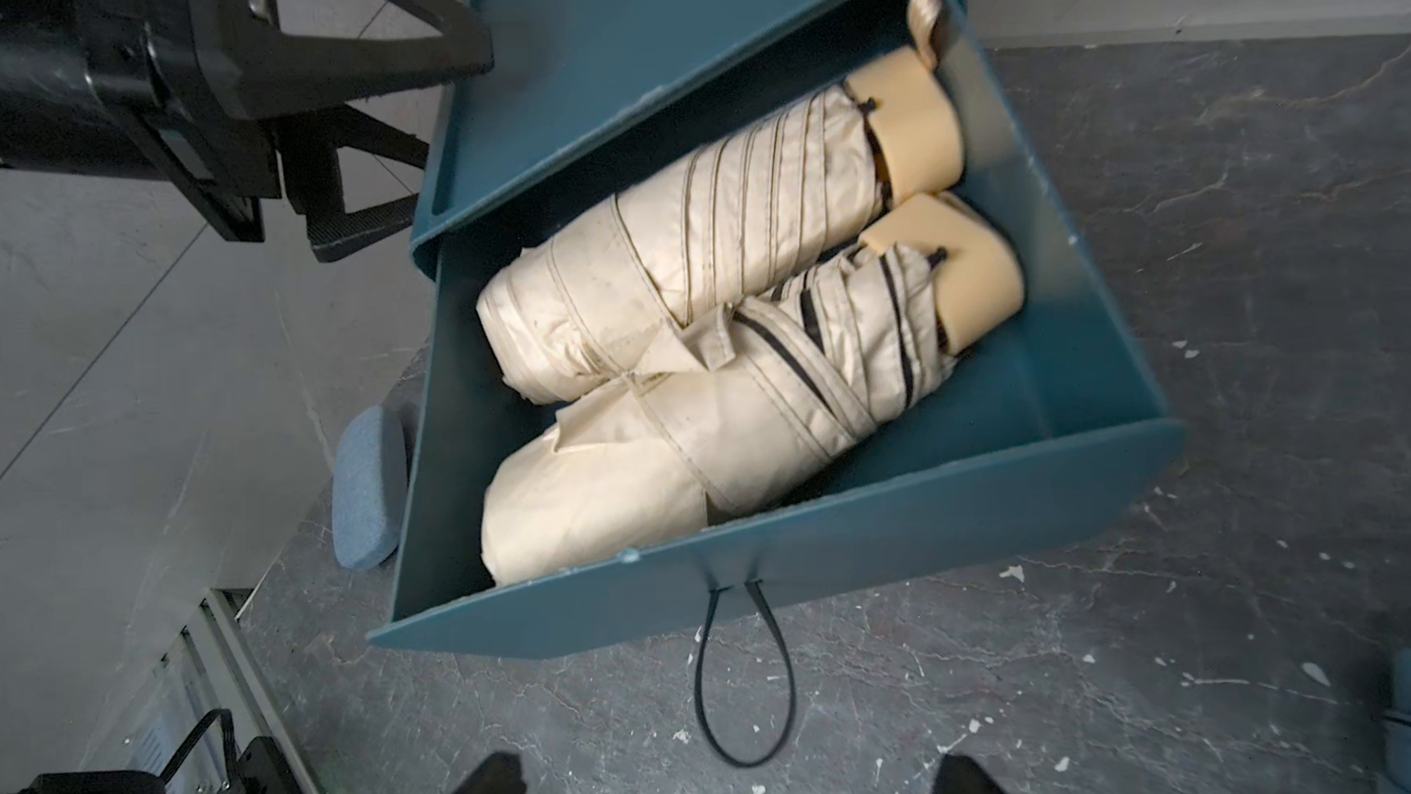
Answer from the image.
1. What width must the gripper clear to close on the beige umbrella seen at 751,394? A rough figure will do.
5 cm.
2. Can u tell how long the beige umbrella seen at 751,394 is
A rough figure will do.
16 cm.
